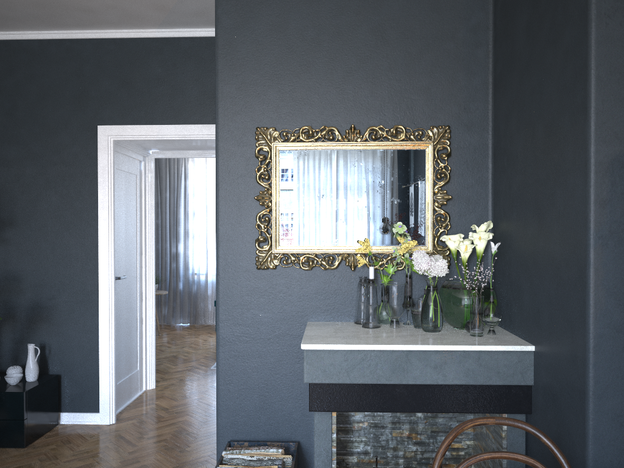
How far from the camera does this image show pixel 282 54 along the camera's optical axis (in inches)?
116

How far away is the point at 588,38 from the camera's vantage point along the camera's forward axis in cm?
181

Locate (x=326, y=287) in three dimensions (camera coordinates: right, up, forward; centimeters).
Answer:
(8, -24, 294)

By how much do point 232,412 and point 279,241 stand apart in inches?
38.5

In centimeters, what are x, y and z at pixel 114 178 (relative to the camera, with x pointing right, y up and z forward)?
(-159, 51, 435)

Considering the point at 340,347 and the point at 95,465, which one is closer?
the point at 340,347

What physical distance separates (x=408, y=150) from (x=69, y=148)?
2.69 meters

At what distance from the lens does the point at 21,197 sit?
4.16 meters

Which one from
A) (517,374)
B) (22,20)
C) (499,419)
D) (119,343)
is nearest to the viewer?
(499,419)

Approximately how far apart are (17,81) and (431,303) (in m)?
3.58

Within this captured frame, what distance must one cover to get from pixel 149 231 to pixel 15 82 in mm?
1628

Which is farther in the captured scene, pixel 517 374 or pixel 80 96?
pixel 80 96

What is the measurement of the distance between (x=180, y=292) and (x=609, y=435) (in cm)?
763

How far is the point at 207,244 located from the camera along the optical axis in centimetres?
868

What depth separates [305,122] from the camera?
2934 mm

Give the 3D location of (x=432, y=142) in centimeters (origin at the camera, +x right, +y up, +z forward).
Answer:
(64, 53, 287)

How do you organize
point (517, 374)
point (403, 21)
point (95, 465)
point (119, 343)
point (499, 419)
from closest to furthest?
point (499, 419) < point (517, 374) < point (403, 21) < point (95, 465) < point (119, 343)

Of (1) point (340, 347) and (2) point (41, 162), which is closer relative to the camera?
(1) point (340, 347)

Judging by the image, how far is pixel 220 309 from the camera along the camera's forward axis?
297cm

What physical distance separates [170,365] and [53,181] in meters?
2.62

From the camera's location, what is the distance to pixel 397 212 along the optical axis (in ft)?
9.52

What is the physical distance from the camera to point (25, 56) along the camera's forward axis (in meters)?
4.14

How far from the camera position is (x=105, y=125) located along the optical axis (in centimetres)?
413
